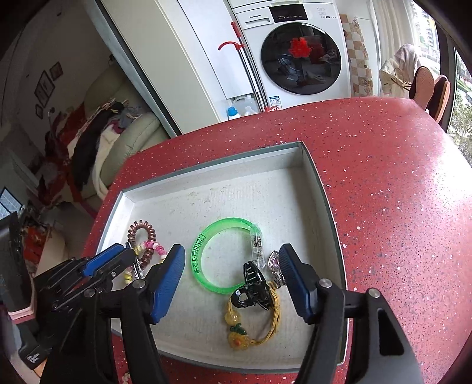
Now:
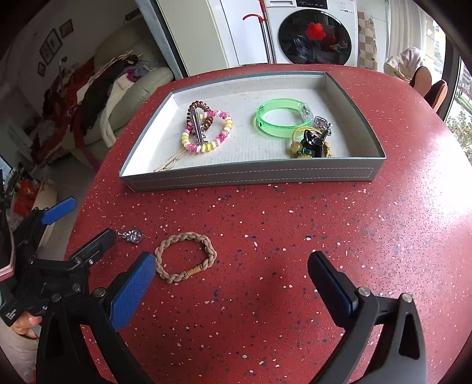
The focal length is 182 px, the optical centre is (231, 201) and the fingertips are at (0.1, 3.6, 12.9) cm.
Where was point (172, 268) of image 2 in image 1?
out of view
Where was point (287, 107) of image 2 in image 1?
[238, 227]
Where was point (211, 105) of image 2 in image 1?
[155, 220]
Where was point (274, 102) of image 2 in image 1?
[219, 222]
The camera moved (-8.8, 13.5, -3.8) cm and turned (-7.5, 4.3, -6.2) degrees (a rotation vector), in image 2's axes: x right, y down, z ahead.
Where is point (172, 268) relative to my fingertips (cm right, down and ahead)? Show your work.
In image 1: out of view, so can't triangulate
Depth by eye ≈ 15.5 cm
Right of the camera ≈ -5.4 cm
Down from the camera ≈ 6.2 cm
Offset = (right, down, depth) - fingertips = (-5.4, 6.2, 15.5) - (0.1, 3.6, 12.9) = (-5.5, 2.6, 2.6) cm
Would the fingertips close on that exact spot? no
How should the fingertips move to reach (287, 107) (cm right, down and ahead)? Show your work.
In image 1: (238, 227)
Lens distortion: too large to triangulate
Depth by eye ≈ 22.5 cm
Right of the camera ≈ 8.1 cm
Down from the camera ≈ -13.3 cm
Offset = (right, down, depth) - fingertips = (8.1, -13.3, 22.5) - (0.1, 3.6, 12.9) = (8.0, -16.9, 9.6) cm
Would the fingertips close on that exact spot? no
